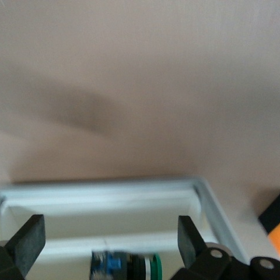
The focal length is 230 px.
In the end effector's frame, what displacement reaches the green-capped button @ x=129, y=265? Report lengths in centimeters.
right: 1.5 centimeters, then down: 8.1 centimeters, then forward: 7.7 centimeters
